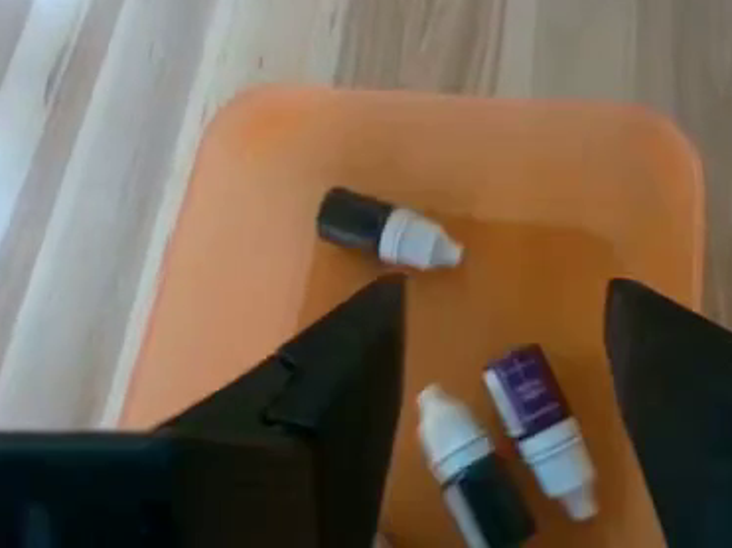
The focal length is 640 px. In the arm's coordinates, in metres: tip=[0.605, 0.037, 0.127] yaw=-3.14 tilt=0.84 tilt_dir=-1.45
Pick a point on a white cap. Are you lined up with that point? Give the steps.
White cap: at (391, 233)
Where the gripper would land, going straight down: (536, 399)
Gap right in the picture ≈ -0.043 m
Gap up in the picture ≈ 0.052 m
Picture right, in the arm's axes = (cos(yaw), sin(yaw)) = (cos(-3.14), sin(-3.14)) = (-1.000, -0.002)
Picture up, in the arm's axes = (-sin(yaw), cos(yaw)) = (0.002, -1.000)
Move = gap right * picture right + gap up * picture up = -0.043 * (-1.000, -0.002) + 0.052 * (0.002, -1.000) = (0.043, -0.052) m
New position = tip + move = (0.605, 0.037) + (0.043, -0.052) = (0.648, -0.015) m
Length of the move = sqrt(0.043^2 + (-0.052)^2) = 0.067 m
Lined up (within 0.02 m)? 0.067 >= 0.02, so no
